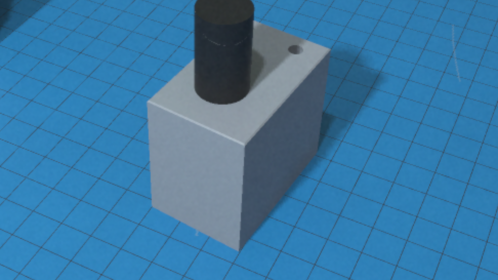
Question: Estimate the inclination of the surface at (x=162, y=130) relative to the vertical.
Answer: 0°

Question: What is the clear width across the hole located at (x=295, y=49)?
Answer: 0.005 m

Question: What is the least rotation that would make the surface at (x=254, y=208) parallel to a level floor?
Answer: 90°

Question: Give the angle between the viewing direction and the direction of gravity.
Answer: 47°

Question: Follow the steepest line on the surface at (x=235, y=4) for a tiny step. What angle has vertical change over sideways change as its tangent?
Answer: 0°

